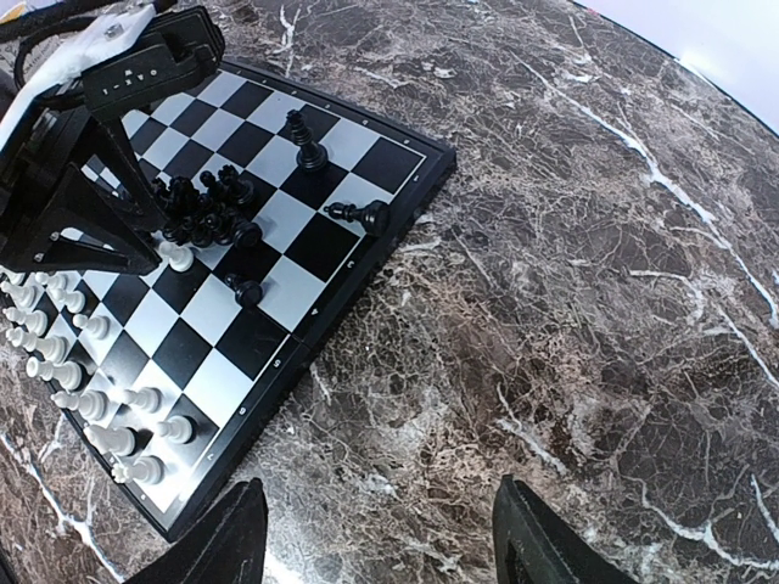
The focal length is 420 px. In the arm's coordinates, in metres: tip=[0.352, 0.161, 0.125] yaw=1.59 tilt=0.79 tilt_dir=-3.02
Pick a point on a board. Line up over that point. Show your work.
Board: pixel (223, 361)
Where the gripper would land: (403, 467)
Gap right in the picture ≈ -0.096 m
Gap up in the picture ≈ 0.053 m
Picture right, in the arm's axes = (cos(yaw), sin(yaw)) = (cos(1.59), sin(1.59)) = (-0.019, 1.000)
Picture up, in the arm's axes = (-sin(yaw), cos(yaw)) = (-1.000, -0.019)
Move = gap right * picture right + gap up * picture up = -0.096 * (-0.019, 1.000) + 0.053 * (-1.000, -0.019) = (-0.051, -0.097) m
Target = tip + move = (0.352, 0.161) + (-0.051, -0.097) = (0.301, 0.064) m
Distance to move = sqrt((-0.051)^2 + (-0.097)^2) = 0.110 m
Lined up before moving (within 0.02 m)? 0.110 >= 0.02, so no
